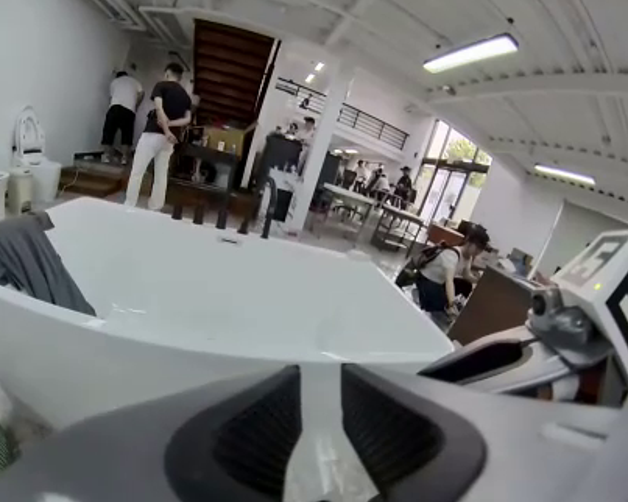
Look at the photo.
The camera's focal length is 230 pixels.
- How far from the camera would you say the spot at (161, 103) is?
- That's 180.6 centimetres.
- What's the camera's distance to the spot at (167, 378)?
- Looks like 38.3 centimetres.
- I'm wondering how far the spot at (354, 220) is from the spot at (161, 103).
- Roughly 359.6 centimetres in a straight line.
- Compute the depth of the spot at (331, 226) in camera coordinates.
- About 419.4 centimetres from the camera.
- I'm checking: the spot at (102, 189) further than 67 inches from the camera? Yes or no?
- yes
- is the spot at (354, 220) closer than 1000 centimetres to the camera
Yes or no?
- yes
